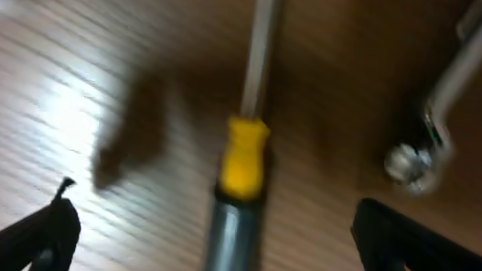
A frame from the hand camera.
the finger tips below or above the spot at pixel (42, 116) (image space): below
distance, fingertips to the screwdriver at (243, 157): 24 millimeters
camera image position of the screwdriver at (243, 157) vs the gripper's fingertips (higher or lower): higher
